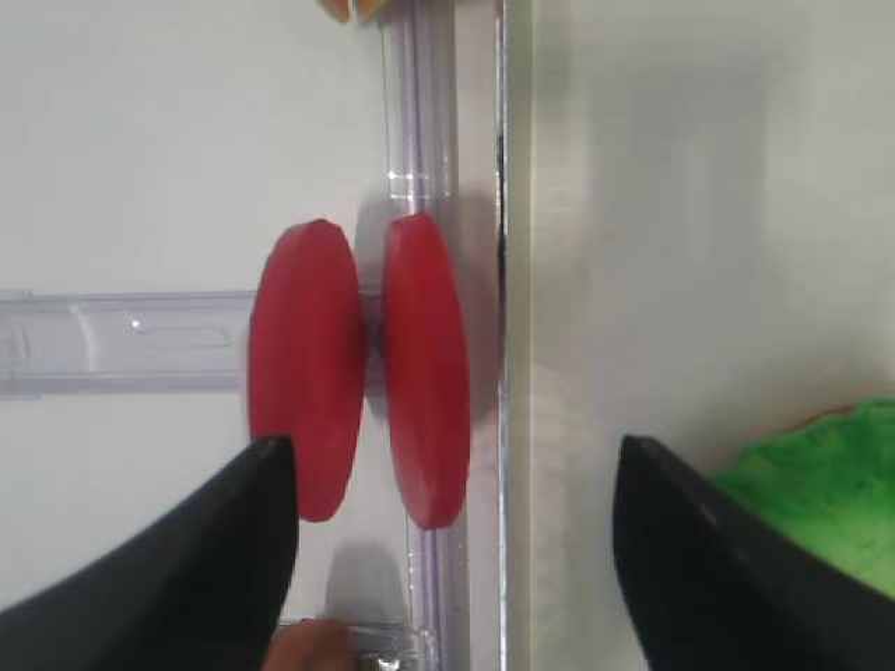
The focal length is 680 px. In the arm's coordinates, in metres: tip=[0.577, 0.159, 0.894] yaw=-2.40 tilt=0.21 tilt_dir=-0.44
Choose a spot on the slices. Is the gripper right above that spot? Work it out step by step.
Slices: at (427, 366)
Spot straight below the gripper: (463, 405)
Gap right in the picture ≈ -0.009 m
Gap up in the picture ≈ 0.008 m
Picture right, in the arm's axes = (cos(yaw), sin(yaw)) = (cos(-2.40), sin(-2.40)) = (-0.737, -0.675)
Picture up, in the arm's axes = (-sin(yaw), cos(yaw)) = (0.675, -0.737)
Move = gap right × picture right + gap up × picture up = -0.009 × (-0.737, -0.675) + 0.008 × (0.675, -0.737) = (0.012, 0.000) m
New position = tip + move = (0.577, 0.159) + (0.012, 0.000) = (0.589, 0.159) m
Distance to move = √(0.012² + 0.000²) = 0.012 m
Lined up (within 0.02 m)? 0.012 < 0.02, so yes
